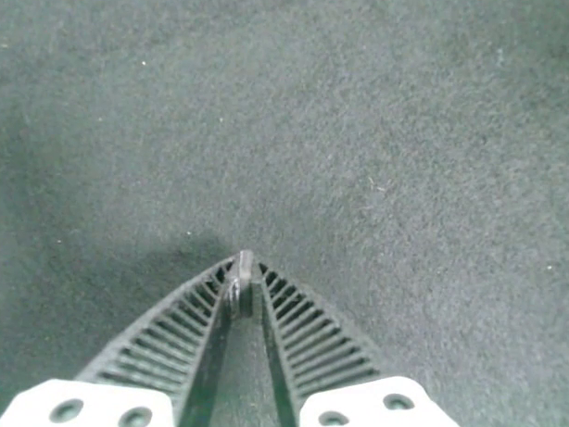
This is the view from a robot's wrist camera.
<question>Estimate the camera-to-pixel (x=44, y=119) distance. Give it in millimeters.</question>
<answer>147</answer>
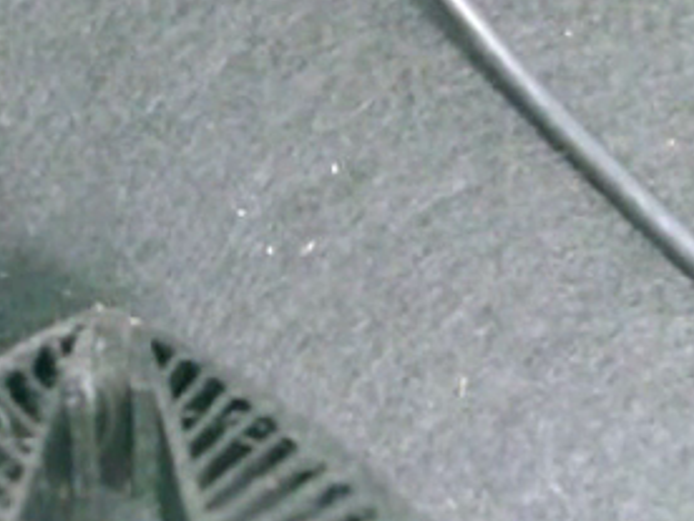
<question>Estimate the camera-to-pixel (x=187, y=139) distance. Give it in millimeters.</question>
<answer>147</answer>
